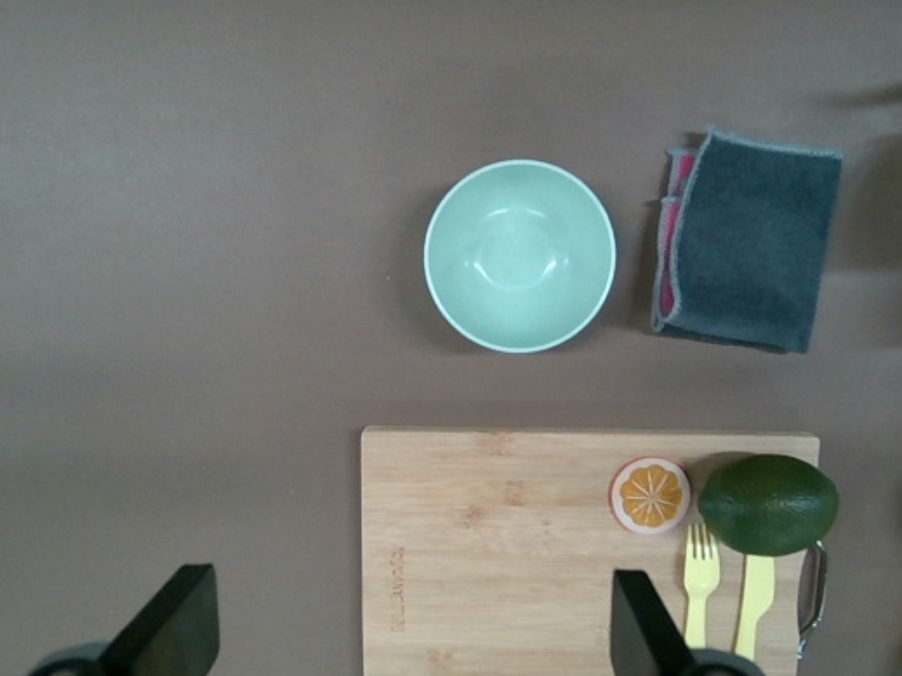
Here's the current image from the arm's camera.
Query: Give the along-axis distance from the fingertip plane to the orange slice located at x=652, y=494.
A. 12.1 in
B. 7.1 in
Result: A. 12.1 in
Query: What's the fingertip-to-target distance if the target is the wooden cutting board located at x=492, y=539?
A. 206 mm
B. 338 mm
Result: B. 338 mm
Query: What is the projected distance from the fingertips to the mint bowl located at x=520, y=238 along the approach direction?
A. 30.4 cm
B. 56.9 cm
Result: A. 30.4 cm
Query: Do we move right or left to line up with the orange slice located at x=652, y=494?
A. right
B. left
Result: A. right
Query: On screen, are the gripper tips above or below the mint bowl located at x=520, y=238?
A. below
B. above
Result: A. below
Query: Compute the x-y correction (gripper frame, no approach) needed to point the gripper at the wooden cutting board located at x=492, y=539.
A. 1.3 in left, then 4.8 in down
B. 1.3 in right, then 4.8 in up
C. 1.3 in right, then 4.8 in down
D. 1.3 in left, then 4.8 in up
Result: C. 1.3 in right, then 4.8 in down
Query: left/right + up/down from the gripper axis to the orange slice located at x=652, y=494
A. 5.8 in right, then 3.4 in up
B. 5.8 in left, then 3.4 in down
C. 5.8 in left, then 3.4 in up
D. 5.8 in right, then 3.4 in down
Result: D. 5.8 in right, then 3.4 in down
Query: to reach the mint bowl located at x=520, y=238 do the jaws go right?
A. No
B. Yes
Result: B. Yes
